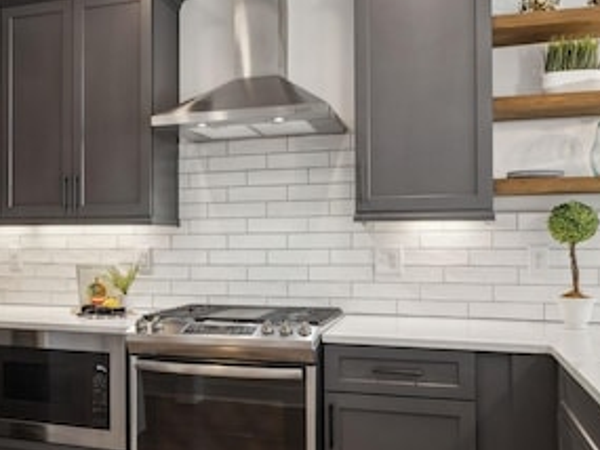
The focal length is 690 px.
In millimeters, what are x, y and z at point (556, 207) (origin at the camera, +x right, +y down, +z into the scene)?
(997, -67, 2840)

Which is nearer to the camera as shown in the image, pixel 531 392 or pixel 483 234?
pixel 531 392

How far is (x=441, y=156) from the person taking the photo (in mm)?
2822

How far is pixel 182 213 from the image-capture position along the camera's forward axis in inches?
134

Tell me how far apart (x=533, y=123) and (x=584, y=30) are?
0.40m

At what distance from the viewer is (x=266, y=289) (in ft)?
10.8

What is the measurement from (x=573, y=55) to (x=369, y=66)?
795mm

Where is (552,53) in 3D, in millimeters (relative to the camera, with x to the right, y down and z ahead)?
(997, -684, 2909)

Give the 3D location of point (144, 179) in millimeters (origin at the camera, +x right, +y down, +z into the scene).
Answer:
(-720, -207, 3113)

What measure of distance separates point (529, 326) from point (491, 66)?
1045 mm

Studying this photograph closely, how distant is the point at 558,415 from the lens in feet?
7.78

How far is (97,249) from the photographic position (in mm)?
3489

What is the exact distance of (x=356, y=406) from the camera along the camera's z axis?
2.57m

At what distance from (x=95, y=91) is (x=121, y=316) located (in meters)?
1.07

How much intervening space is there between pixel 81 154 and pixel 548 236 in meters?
2.12

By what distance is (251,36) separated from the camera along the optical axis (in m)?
3.19

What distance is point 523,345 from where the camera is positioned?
2.41 metres

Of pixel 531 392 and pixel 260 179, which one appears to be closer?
pixel 531 392

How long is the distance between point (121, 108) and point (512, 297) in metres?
1.94

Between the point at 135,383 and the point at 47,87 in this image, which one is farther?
the point at 47,87

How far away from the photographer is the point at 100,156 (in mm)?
3177
